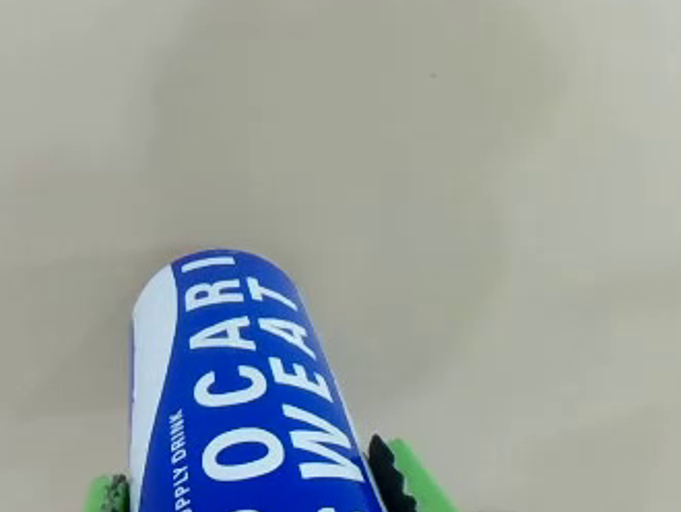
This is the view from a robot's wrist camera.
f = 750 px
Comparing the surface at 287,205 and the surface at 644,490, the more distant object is the surface at 644,490.
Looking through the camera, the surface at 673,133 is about 0.231 m away.
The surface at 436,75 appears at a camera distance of 0.206 m.
